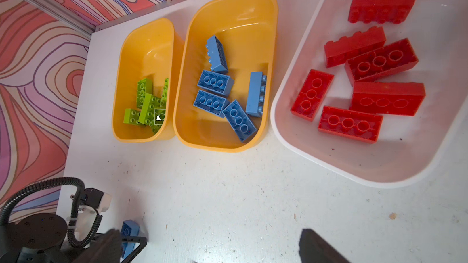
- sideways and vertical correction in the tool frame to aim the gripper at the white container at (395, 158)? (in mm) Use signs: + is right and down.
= (234, 49)
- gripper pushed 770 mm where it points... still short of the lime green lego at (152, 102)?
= No
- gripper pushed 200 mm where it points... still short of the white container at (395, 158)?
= No
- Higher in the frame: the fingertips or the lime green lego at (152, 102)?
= The lime green lego at (152, 102)
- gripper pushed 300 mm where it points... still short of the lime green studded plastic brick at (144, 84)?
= Yes
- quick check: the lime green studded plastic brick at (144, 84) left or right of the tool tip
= left
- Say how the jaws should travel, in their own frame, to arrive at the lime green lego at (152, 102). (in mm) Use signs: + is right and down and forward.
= (-118, 56, 349)
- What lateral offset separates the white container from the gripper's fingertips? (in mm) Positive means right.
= 234
